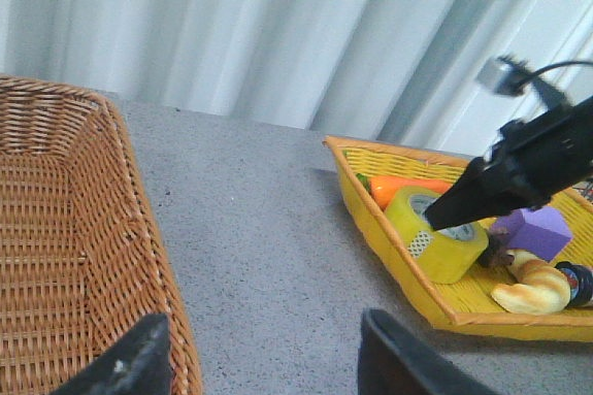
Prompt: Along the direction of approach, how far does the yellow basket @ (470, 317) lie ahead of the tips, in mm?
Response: Around 259 mm forward.

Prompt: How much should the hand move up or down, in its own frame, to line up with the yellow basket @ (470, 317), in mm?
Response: The gripper's vertical error to the yellow basket @ (470, 317), expressed in its own frame, is 139 mm down.

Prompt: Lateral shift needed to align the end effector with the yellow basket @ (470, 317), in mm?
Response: My estimate is 170 mm right.

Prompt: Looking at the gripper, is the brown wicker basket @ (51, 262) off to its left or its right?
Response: Confirmed: left.

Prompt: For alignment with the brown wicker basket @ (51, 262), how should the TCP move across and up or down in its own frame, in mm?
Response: In gripper coordinates, pointing the fingers straight at the brown wicker basket @ (51, 262) calls for a shift of 143 mm left and 75 mm down.

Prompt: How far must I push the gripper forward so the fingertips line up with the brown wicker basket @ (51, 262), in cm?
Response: The brown wicker basket @ (51, 262) is 22.7 cm ahead.

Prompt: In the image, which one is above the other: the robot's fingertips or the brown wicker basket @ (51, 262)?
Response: The brown wicker basket @ (51, 262) appears above the robot's fingertips in the image.

